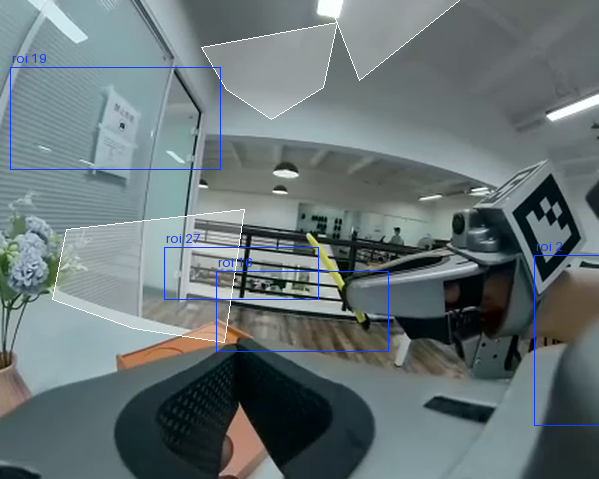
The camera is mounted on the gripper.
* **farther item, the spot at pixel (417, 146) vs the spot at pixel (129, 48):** the spot at pixel (417, 146)
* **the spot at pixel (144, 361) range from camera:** 0.3 metres
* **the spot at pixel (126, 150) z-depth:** 1.0 metres
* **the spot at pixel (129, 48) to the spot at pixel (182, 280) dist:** 2.4 metres
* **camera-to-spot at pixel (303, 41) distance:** 2.4 metres
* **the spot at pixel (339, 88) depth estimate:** 2.5 metres
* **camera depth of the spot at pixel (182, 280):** 2.3 metres
